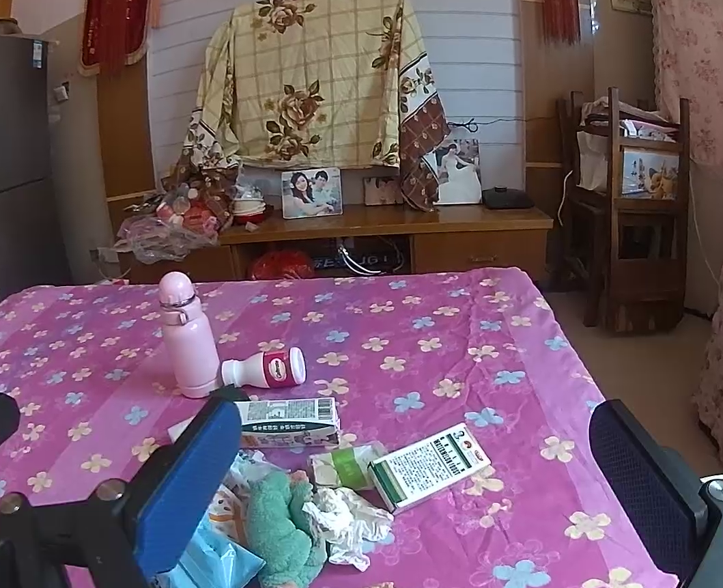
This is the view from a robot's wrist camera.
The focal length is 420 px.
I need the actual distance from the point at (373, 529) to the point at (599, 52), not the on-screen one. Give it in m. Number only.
2.0
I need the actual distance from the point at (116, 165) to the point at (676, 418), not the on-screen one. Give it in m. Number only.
2.5
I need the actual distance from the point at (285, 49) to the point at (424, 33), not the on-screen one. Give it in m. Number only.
0.6
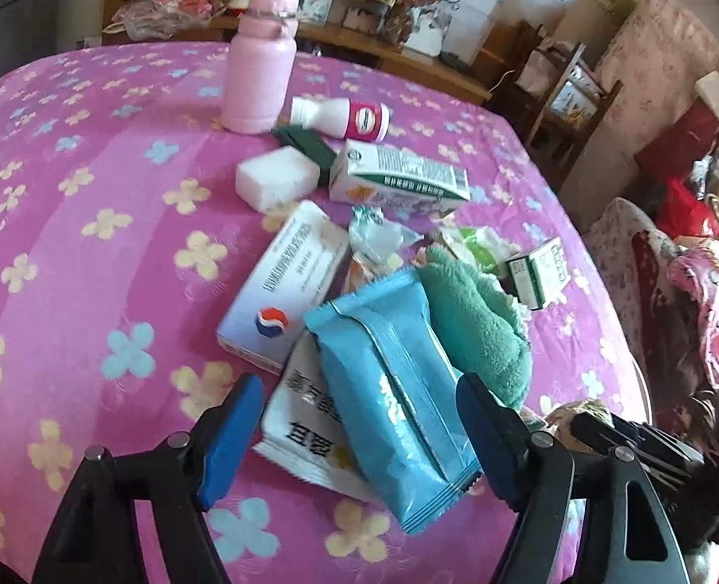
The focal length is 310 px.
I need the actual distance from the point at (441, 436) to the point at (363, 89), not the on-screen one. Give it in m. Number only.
0.5
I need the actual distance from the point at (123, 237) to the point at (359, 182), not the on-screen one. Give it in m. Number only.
0.2
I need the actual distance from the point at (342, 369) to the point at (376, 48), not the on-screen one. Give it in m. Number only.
1.4
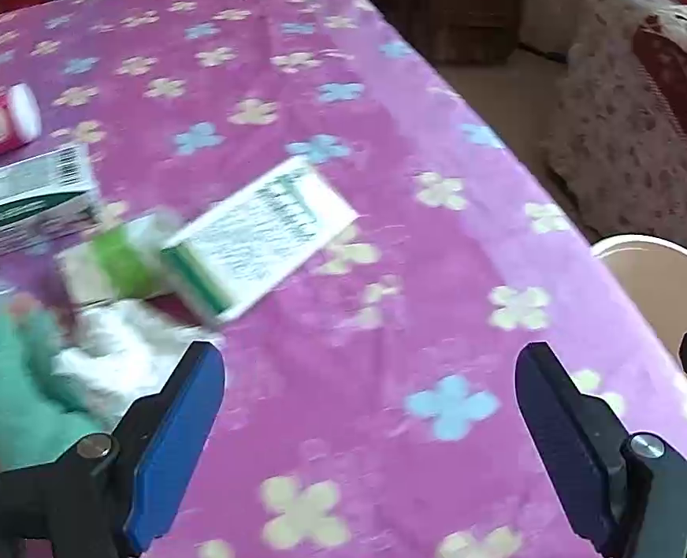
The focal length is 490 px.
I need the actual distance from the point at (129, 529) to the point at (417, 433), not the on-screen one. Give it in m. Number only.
0.2
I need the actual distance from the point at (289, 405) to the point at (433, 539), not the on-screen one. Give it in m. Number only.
0.1
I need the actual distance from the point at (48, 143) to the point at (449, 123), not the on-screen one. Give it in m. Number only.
0.3
